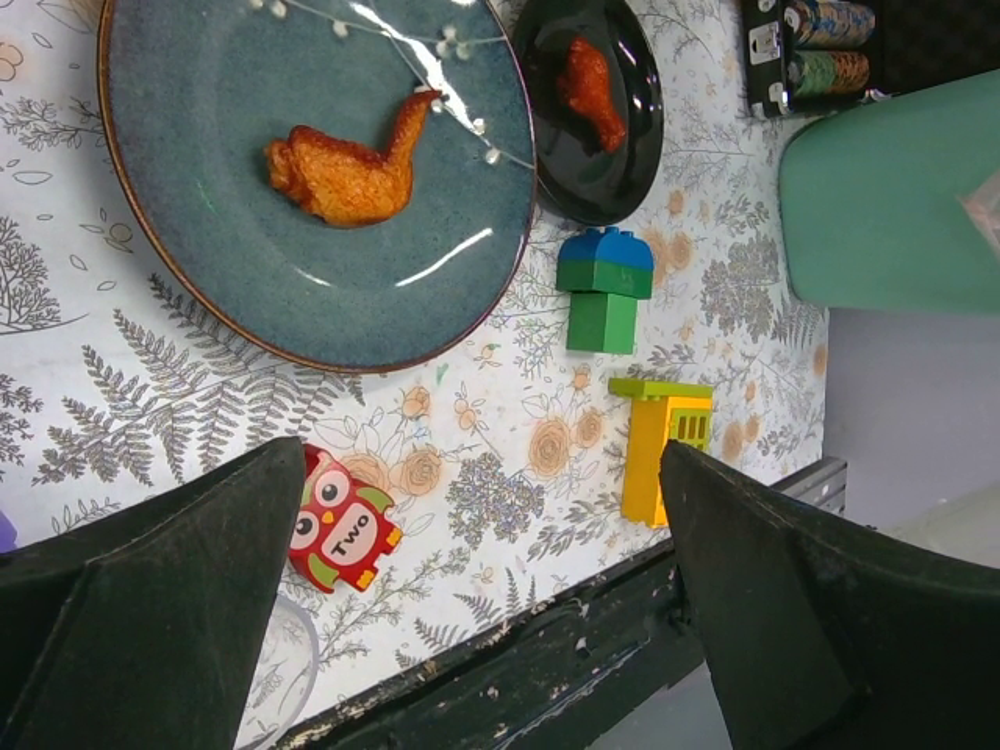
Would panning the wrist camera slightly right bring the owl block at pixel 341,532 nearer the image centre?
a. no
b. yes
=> a.
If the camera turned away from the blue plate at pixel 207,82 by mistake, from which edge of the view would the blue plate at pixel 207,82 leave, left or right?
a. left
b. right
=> a.
